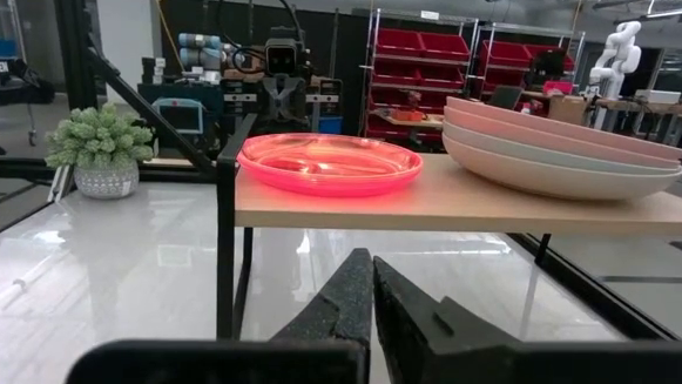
Which one is closer up, the surface at [458, 246] or the surface at [27, 21]?
The surface at [458, 246]
What's the distance from my viewpoint to the surface at [477, 268]?
Approximately 49.3 cm
how far behind the surface at [48, 324], depth-wise, is the surface at [61, 234]?
Approximately 15.7 cm
